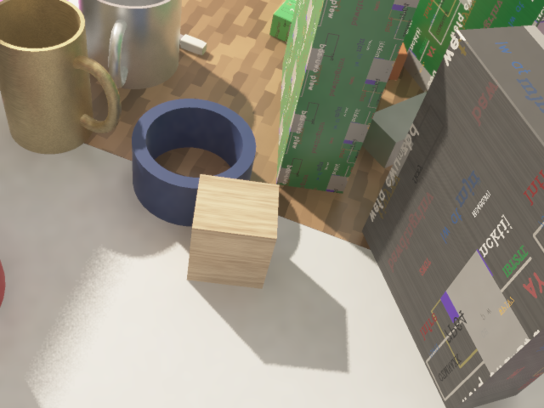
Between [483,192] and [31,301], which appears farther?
[31,301]

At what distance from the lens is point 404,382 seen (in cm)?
43.6

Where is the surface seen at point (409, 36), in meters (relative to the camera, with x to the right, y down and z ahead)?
(0.144, -0.176, 0.644)

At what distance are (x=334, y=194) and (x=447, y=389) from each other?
0.189 meters

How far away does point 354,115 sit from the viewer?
18.27 inches

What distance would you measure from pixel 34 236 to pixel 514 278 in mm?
335

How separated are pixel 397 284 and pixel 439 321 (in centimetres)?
5.6

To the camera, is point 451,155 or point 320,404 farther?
point 320,404

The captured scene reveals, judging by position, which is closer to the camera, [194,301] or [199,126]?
[194,301]

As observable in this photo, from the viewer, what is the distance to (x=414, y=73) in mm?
650

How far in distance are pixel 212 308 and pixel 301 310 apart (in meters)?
0.067

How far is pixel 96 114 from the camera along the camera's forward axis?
0.548 metres

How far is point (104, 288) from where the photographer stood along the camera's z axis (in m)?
0.443

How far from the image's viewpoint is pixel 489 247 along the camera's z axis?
1.173 feet

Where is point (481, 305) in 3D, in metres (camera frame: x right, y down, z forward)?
(0.127, 0.062, 0.372)

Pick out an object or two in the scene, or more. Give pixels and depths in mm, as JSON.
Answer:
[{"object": "mug", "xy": [50, 76], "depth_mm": 451}]

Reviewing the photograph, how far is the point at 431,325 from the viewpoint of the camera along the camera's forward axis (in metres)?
0.430

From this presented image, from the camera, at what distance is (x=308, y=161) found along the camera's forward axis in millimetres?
506
